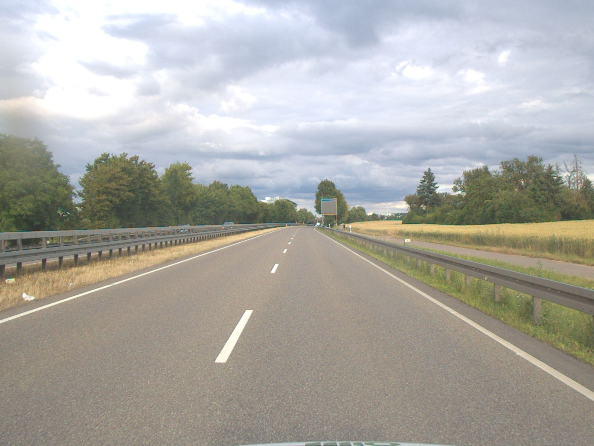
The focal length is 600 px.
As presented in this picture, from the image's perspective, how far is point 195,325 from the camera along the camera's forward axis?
29.3 feet

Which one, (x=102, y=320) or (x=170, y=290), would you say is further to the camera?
(x=170, y=290)

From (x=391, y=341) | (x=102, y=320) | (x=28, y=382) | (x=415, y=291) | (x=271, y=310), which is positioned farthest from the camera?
(x=415, y=291)

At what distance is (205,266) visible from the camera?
2061 centimetres

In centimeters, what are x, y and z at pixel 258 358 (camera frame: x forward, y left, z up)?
(687, 44, -147)

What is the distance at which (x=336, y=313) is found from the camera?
10080 millimetres

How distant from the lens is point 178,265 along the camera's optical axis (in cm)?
2094

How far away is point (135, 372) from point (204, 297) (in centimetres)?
608

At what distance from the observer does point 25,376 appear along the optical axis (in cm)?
604

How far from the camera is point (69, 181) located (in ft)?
199

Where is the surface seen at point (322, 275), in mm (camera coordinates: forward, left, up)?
(17617, -766, -1474)

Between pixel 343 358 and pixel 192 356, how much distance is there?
173 centimetres

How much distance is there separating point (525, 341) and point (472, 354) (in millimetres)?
1250

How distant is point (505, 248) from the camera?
33.2m

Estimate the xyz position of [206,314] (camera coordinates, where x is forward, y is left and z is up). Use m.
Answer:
(10.09, 1.51, -1.45)

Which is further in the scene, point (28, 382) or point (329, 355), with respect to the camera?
point (329, 355)

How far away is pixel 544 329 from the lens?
8394 mm

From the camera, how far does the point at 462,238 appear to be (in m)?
47.1

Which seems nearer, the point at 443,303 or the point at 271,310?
the point at 271,310

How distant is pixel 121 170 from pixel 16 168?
11822 millimetres

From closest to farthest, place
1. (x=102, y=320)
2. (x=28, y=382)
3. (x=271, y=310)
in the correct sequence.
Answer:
(x=28, y=382), (x=102, y=320), (x=271, y=310)

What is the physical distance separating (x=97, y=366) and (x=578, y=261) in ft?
73.5

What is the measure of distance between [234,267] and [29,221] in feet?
159
